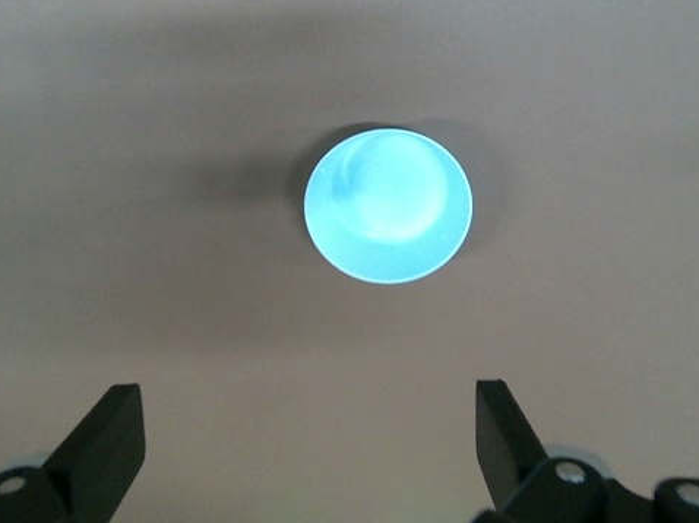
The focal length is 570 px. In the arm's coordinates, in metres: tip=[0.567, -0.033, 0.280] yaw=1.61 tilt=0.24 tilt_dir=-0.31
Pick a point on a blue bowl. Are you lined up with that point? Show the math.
Blue bowl: at (388, 197)
Going straight down, the gripper lands at: (359, 137)
Offset right in the picture: about 0.022 m
Offset up in the picture: about -0.050 m
Picture right, in the arm's axes = (cos(yaw), sin(yaw)) = (cos(1.61), sin(1.61)) = (-0.039, 0.999)
Picture up, in the arm's axes = (-sin(yaw), cos(yaw)) = (-0.999, -0.039)
Move = offset right * picture right + offset up * picture up = 0.022 * (-0.039, 0.999) + (-0.050) * (-0.999, -0.039) = (0.049, 0.024) m
New position = tip + move = (0.567, -0.033) + (0.049, 0.024) = (0.616, -0.009) m
Length of the move = sqrt(0.049^2 + 0.024^2) = 0.055 m
Lined up (within 0.02 m)? 0.055 >= 0.02, so no
